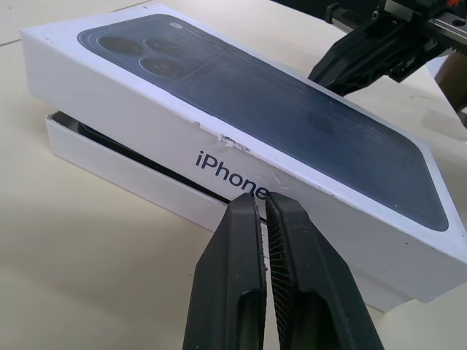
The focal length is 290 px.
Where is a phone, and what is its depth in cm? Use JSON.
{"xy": [206, 72], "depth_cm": 12.6}
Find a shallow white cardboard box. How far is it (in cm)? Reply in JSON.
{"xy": [401, 260], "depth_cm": 10.2}
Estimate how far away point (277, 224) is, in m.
0.077
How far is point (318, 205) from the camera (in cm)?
9.7
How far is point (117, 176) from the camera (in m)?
0.128
